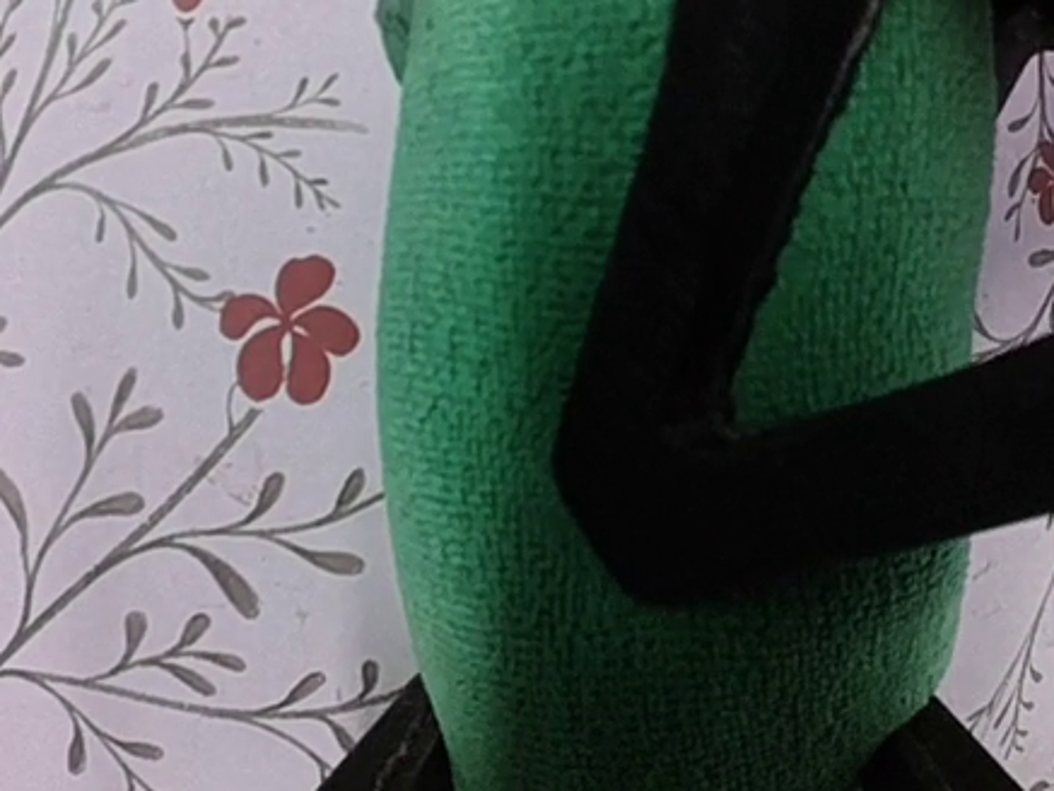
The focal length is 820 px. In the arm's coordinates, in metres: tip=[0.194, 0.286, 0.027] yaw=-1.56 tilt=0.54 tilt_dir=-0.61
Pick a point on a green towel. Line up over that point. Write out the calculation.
Green towel: pixel (621, 734)
Going straight down, the gripper lands at: (658, 700)
Offset right in the image ≈ -0.013 m
Offset up in the image ≈ 0.013 m, after correcting for the viewing angle (in raw pixels, the point is below the landing spot)
Image right, in the arm's axes = (cos(yaw), sin(yaw)) = (cos(-1.56), sin(-1.56)) = (0.011, -1.000)
Image up, in the arm's axes = (-sin(yaw), cos(yaw)) = (1.000, 0.011)
Move = offset right × image right + offset up × image up = -0.013 × (0.011, -1.000) + 0.013 × (1.000, 0.011) = (0.013, 0.013) m
Target = tip + move = (0.194, 0.286) + (0.013, 0.013) = (0.207, 0.299) m
Length of the move = √(0.013² + 0.013²) = 0.018 m
Lined up before moving (within 0.02 m)? 0.018 < 0.02, so yes
